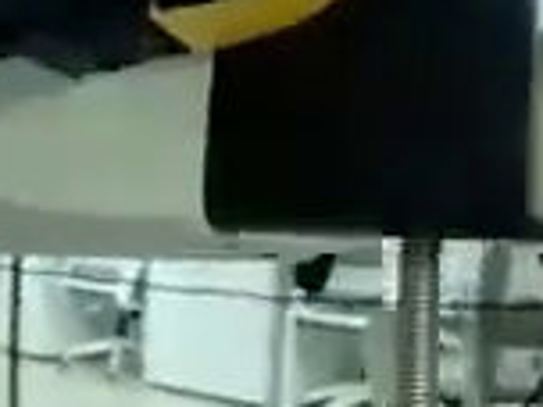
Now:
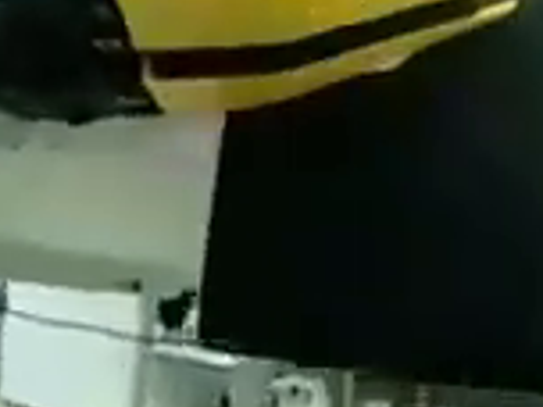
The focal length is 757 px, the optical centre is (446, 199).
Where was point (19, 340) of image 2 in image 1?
[160, 323]
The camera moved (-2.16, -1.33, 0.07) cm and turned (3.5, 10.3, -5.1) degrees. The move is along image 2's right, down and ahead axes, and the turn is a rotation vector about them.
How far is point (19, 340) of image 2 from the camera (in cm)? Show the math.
In image 1: (160, 323)
Lens distortion: too large to triangulate
Depth by eye ~ 265.6 cm
